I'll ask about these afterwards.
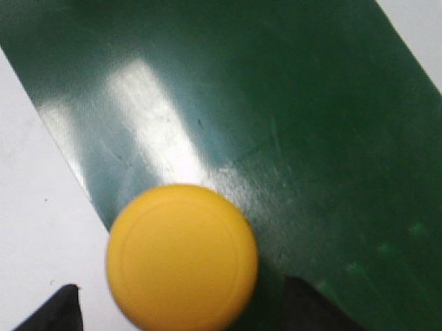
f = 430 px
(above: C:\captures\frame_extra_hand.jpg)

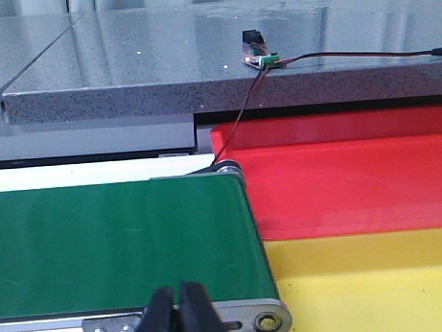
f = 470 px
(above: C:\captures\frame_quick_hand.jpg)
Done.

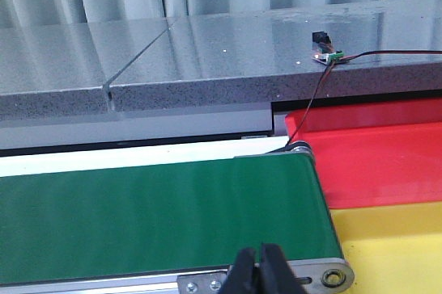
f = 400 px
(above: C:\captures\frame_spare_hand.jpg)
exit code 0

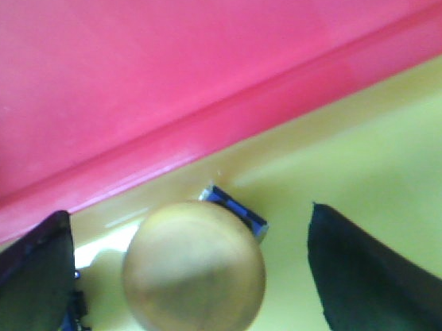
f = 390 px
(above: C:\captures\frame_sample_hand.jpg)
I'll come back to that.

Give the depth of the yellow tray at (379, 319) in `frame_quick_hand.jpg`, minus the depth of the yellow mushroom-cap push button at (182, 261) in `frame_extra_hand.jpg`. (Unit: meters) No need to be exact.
0.22m

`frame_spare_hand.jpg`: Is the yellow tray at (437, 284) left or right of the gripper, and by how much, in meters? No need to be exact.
0.14m right

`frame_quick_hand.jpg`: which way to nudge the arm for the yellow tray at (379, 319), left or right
right

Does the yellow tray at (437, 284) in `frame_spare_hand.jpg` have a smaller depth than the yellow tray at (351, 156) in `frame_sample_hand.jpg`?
no

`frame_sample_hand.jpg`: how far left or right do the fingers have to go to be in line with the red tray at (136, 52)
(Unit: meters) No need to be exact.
0.03m left

